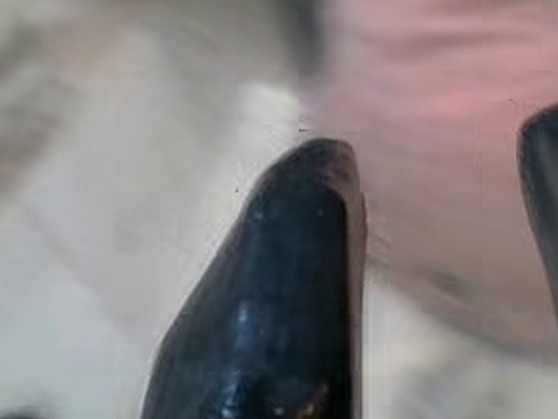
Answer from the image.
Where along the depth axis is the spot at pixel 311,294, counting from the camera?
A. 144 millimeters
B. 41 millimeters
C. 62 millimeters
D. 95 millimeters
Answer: C
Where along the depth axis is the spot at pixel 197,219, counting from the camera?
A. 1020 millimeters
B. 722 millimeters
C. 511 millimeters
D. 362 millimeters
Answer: B
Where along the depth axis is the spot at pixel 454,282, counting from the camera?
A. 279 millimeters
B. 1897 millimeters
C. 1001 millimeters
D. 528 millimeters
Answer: D
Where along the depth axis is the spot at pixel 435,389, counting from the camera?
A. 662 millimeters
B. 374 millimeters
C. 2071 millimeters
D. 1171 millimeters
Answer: A
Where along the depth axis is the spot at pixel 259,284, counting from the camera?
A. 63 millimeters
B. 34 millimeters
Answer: A
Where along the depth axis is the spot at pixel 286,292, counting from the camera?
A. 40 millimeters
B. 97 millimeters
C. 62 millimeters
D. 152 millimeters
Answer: C
